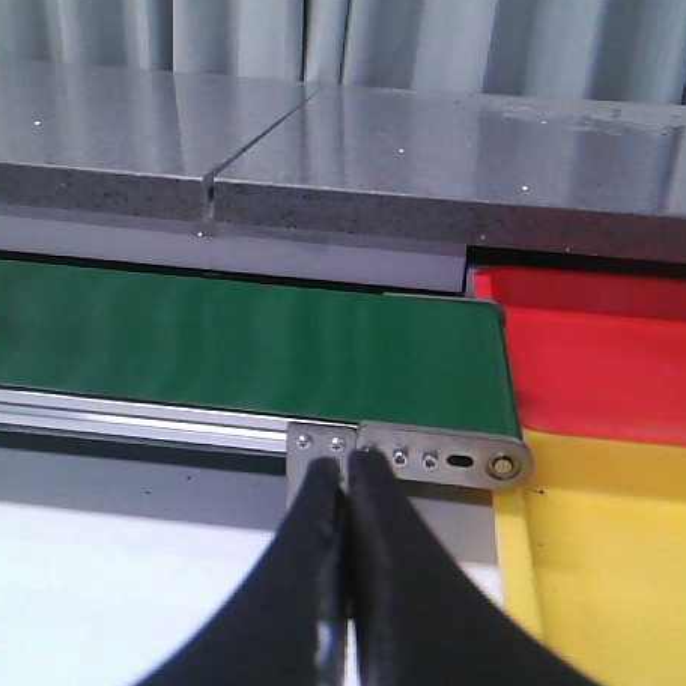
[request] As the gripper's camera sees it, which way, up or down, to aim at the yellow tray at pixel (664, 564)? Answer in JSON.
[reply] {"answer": "down"}
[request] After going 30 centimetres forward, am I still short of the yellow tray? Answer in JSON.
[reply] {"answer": false}
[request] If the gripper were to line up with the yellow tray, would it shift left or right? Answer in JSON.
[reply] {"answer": "right"}
